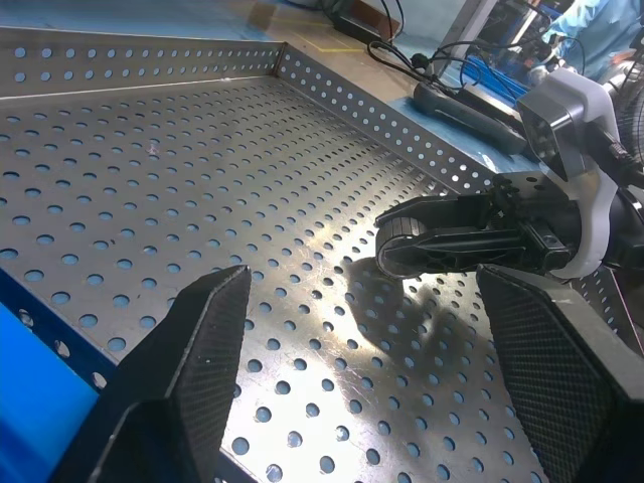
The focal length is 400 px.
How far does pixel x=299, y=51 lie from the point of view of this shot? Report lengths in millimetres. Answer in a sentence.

Its depth is about 449 millimeters.

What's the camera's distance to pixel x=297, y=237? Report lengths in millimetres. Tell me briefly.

238 millimeters or so.

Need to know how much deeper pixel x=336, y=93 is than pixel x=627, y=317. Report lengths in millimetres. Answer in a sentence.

That's about 177 millimeters.

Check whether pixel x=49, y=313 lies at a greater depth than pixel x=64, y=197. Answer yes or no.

no

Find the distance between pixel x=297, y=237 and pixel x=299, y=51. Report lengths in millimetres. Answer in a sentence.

I'd say 303 millimeters.

